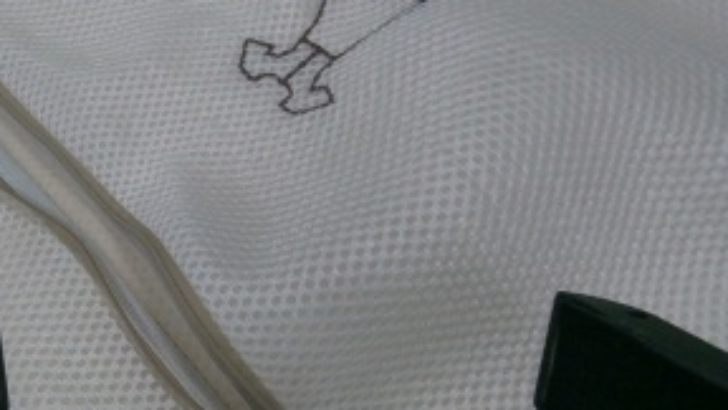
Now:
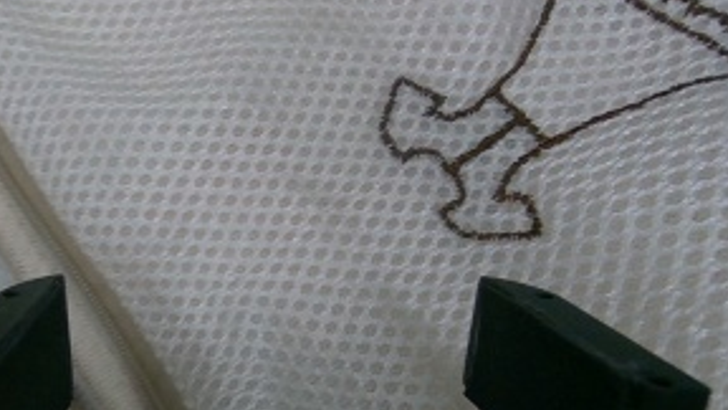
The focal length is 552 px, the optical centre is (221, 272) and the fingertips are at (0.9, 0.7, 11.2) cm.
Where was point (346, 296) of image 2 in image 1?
[229, 155]
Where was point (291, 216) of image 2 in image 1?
[192, 118]
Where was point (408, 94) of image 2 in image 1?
[253, 47]
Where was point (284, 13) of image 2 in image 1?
[175, 15]
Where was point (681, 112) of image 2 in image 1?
[399, 29]
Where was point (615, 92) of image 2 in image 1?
[366, 26]
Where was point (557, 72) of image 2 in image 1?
[336, 23]
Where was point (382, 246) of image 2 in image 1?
[247, 126]
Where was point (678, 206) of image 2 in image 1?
[405, 74]
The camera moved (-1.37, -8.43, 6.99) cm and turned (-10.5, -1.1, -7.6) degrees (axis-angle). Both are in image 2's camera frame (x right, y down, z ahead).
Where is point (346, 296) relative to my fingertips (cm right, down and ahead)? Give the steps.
Same point in image 1: (229, 155)
Lens distortion: small
With the camera's turn undone = (229, 155) rotated by (10.5, 1.1, 7.6) degrees = (264, 47)
Disparity in y = 47 − 296 = -249 px
Pixels from centre = 47 − 272 = -225 px
Depth = (focal length × move down − pixels from centre × move ahead) / disparity = (552 × (-8.43) − (-225) × 6.99) / (-249) = (-4653.36 − (-1572.75)) / (-249) = -3080.61 / (-249) = 12.4 cm
Right of the camera = (x − centre x) × depth / focal length = (346 − 221) × 12.4 / 552 = 2.8 cm
Down from the camera = (y − centre y) × depth / focal length = (296 − 272) × 12.4 / 552 = 0.5 cm
Offset = (right, down, depth) − fingertips = (2.8, 0.5, 12.4) − (0.9, 0.7, 11.2) = (1.9, -0.2, 1.2) cm
Is that point where the fingertips would close? maybe
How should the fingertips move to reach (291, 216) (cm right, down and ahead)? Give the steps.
Same point in image 1: (192, 118)
Lens distortion: small
With the camera's turn undone = (192, 118) rotated by (10.5, 1.1, 7.6) degrees = (230, 0)
Disparity in y = 0 − 216 = -216 px
Pixels from centre = 0 − 272 = -272 px
Depth = (focal length × move down − pixels from centre × move ahead) / disparity = (552 × (-8.43) − (-272) × 6.99) / (-216) = (-4653.36 − (-1901.28)) / (-216) = -2752.08 / (-216) = 12.7 cm
Right of the camera = (x − centre x) × depth / focal length = (291 − 221) × 12.7 / 552 = 1.6 cm
Down from the camera = (y − centre y) × depth / focal length = (216 − 272) × 12.7 / 552 = -1.3 cm
Offset = (right, down, depth) − fingertips = (1.6, -1.3, 12.7) − (0.9, 0.7, 11.2) = (0.7, -2.0, 1.5) cm
Is that point where the fingertips would close? no
